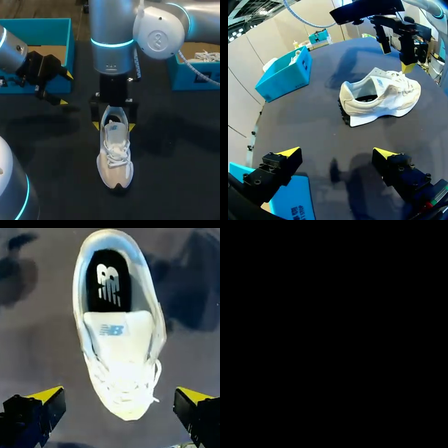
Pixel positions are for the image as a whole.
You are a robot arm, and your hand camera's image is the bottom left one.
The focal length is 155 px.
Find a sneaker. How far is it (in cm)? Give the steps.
Position in the image: (117, 344)
Edges: (77, 334), (163, 314)
Size in the image = √((163 − 77)² + (334 − 314)²) = 88 px
True size ≈ 8.7 cm
Distance = focal length × true size / size in the image = 155 × 8.7 / 88 = 15.3 cm
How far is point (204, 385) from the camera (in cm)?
29.6
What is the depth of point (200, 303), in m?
0.25
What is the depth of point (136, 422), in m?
0.31
